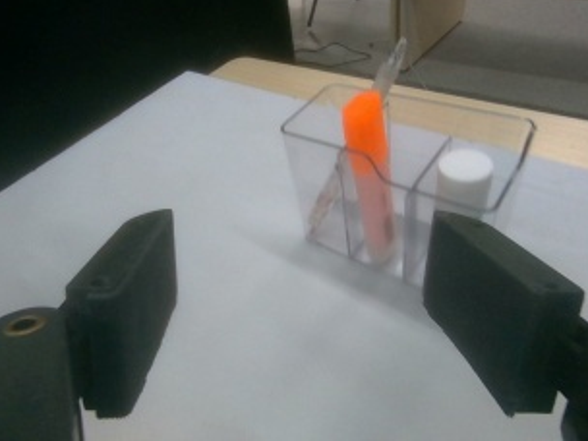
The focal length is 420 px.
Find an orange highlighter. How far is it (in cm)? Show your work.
Pixel: (364, 124)
Edges: (355, 178), (390, 174)
Span in pixels = √((390 − 355)² + (178 − 174)²) = 35 px
Physical span ≈ 1.9 cm
Distance from the camera = focal length × physical span / span in pixels = 420 × 1.9 / 35 = 22.8 cm
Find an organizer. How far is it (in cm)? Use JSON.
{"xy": [436, 128], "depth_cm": 25.7}
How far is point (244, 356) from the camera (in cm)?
26.6
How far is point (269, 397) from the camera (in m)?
0.244
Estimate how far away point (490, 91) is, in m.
1.602
